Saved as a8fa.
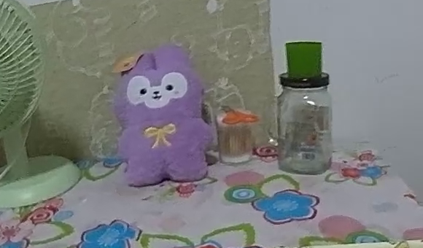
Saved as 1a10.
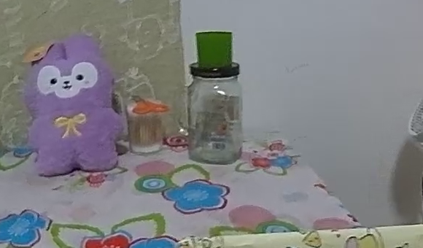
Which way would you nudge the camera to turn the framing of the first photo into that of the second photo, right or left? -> right
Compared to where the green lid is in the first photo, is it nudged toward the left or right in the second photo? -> left
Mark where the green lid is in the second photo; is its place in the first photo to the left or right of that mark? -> right
